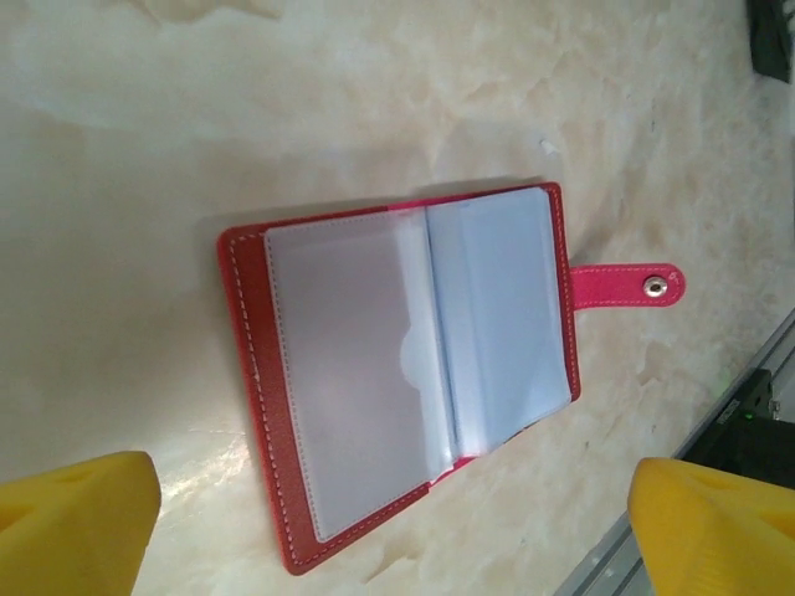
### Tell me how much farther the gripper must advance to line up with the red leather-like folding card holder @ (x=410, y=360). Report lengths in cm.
7.0 cm from the fingertips.

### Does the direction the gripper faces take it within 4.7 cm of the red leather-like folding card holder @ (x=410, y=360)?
yes

